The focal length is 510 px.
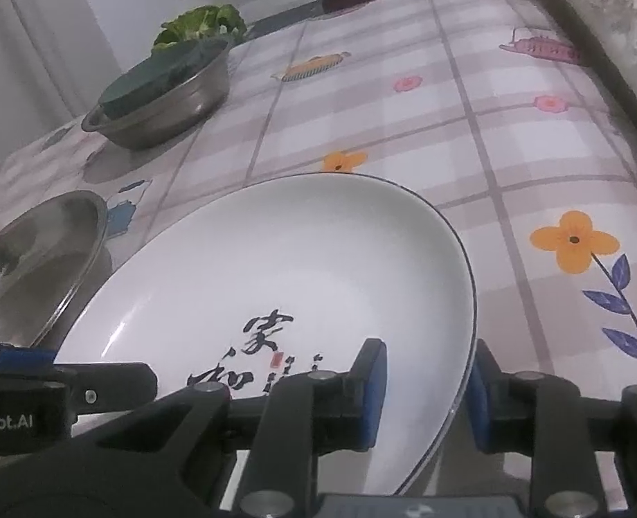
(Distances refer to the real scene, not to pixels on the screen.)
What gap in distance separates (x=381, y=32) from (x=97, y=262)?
34.0cm

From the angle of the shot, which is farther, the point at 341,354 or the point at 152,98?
the point at 152,98

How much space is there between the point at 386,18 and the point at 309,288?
15.30 inches

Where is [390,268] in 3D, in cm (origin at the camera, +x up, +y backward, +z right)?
(-0.3, -18.3, 2.6)

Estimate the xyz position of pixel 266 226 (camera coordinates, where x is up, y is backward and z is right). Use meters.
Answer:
(0.014, -0.225, -0.023)

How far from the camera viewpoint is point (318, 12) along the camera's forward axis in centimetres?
82.8

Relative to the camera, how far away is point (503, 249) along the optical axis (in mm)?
203

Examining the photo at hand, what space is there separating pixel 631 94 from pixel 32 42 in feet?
6.621

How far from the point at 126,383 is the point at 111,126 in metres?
0.308

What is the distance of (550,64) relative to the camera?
1.034ft

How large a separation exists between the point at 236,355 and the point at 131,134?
308 mm

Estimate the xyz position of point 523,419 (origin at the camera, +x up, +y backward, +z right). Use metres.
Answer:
(-0.031, -0.089, 0.037)

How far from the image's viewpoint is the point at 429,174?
0.856ft

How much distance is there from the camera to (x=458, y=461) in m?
0.139

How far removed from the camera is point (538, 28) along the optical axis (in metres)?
0.370

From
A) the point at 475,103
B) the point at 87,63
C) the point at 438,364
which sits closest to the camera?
the point at 438,364

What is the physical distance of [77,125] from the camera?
2.235 feet

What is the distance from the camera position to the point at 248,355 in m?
0.198

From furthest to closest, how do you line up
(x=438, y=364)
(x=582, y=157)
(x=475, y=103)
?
(x=475, y=103)
(x=582, y=157)
(x=438, y=364)

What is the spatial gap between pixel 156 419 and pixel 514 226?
0.562 ft

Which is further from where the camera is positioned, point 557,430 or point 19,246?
point 19,246

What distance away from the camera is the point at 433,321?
0.158 metres

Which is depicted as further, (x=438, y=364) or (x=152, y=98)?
(x=152, y=98)
